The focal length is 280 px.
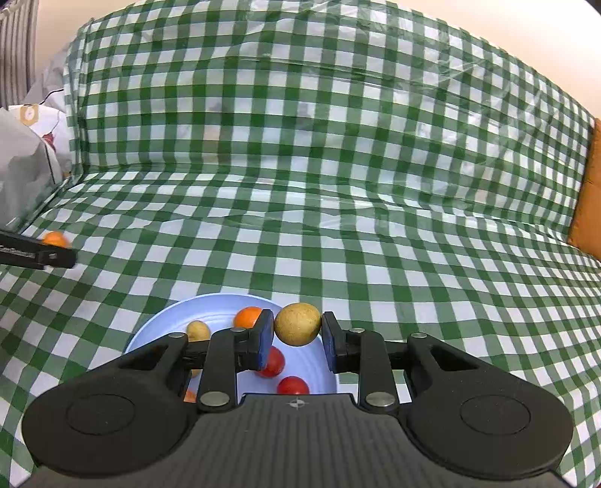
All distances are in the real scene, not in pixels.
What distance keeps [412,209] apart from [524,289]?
27.6cm

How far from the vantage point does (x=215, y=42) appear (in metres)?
0.433

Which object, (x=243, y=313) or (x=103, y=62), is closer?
(x=243, y=313)

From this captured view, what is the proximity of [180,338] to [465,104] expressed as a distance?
2.175 feet

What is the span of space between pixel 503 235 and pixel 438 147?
0.811 feet

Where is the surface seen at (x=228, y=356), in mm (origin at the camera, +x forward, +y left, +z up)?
(80, 21, -32)

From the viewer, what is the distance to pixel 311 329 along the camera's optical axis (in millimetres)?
133

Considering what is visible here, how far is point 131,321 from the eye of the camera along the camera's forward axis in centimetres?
27.9

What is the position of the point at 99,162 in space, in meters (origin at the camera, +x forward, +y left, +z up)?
(0.525, 0.474, 0.214)

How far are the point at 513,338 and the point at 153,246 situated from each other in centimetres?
55.0

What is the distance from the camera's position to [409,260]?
0.416 metres

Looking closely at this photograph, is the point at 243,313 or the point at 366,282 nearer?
the point at 243,313

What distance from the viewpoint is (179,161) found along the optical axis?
0.544 metres

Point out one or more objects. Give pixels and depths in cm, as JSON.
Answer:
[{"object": "tan round fruit", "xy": [297, 324], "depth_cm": 13.3}]

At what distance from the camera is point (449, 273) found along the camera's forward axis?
402 mm

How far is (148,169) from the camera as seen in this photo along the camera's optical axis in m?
0.547

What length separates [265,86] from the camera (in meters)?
0.480

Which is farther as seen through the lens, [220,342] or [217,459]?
[220,342]
